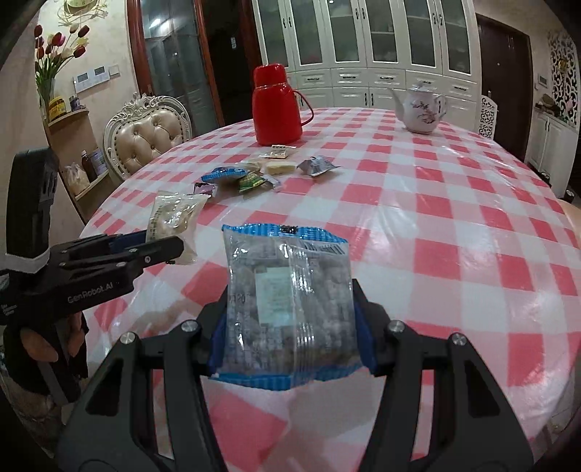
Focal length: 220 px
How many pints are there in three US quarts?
There are six US pints in three US quarts.
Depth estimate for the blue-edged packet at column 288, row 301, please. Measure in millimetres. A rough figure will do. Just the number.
86
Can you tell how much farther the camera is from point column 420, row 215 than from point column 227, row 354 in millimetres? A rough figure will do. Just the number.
189
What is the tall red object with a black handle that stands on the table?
A jug or pitcher
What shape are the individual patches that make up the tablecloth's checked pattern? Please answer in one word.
Square
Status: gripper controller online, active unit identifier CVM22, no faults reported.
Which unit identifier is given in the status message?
CVM22
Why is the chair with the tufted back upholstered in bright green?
The chair's tufted back is not bright green; it is cream or beige.
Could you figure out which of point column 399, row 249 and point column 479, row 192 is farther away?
point column 479, row 192
